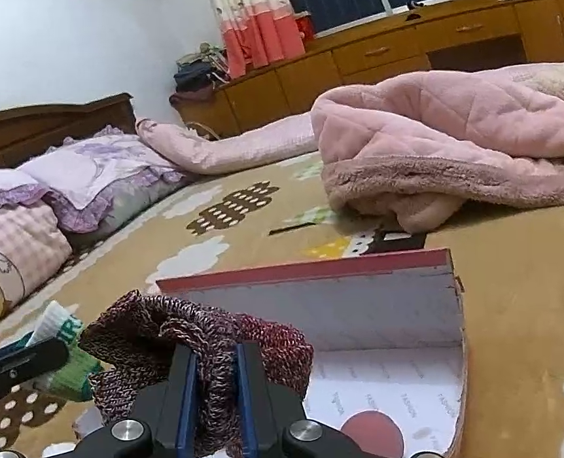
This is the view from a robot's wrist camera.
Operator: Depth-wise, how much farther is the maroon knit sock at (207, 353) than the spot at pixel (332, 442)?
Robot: 0.04 m
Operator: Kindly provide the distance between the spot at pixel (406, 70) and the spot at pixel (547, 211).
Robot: 1.99 m
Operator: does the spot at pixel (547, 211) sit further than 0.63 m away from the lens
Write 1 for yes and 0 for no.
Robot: 0
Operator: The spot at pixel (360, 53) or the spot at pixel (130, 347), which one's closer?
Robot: the spot at pixel (130, 347)
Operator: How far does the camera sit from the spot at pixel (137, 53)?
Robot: 2.45 m
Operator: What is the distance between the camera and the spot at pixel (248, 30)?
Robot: 2.49 m
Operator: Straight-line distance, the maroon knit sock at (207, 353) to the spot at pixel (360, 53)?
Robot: 2.40 m
